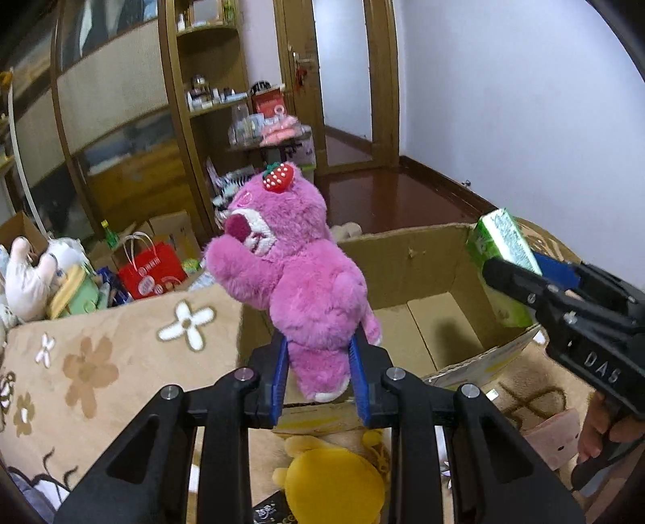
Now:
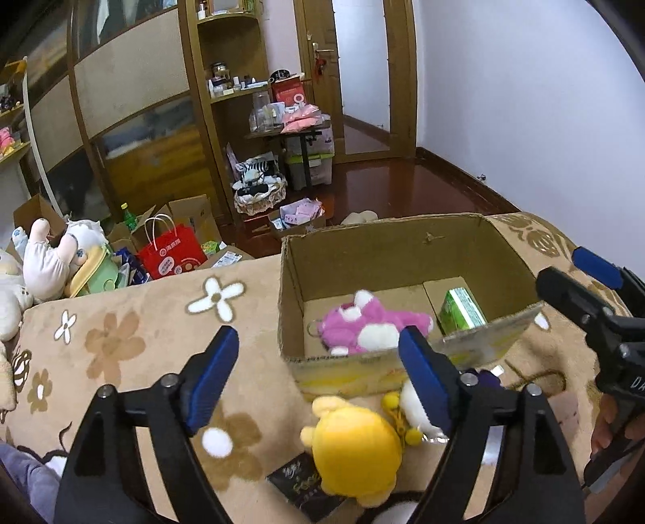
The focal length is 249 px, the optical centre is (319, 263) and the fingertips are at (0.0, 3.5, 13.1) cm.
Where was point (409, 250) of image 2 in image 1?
[391, 268]
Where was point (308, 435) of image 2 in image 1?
[281, 476]
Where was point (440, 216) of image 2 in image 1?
[423, 229]
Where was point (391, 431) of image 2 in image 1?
[372, 470]
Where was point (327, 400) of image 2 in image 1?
[301, 439]
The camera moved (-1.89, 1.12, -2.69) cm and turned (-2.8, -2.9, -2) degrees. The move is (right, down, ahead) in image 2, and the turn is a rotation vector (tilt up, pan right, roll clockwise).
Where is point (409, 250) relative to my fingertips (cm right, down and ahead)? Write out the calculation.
Match in image 1: (391, 268)
Lens distortion: small
With the camera's turn undone = (391, 268) rotated by (2.8, 2.9, 2) degrees = (405, 259)
Disparity in y = 259 − 250 = 9 px, too small to triangulate
Depth ≈ 28.2 cm
Right of the camera ≈ 10.8 cm
Down from the camera ≈ -1.5 cm
Offset = (right, down, depth) − fingertips = (10.8, -1.5, 28.2) − (0.0, 3.5, 13.1) = (10.8, -5.0, 15.1) cm
Between the fingers? no
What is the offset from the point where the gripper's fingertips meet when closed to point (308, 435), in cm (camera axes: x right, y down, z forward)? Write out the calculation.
Match in image 1: (281, 476)
Lens distortion: too large to triangulate
Depth ≈ 17.4 cm
Right of the camera ≈ -0.9 cm
Down from the camera ≈ 14.6 cm
Offset = (right, down, depth) − fingertips = (-0.9, 14.6, 17.4) − (0.0, 3.5, 13.1) = (-0.9, 11.1, 4.3) cm
Between the fingers? no
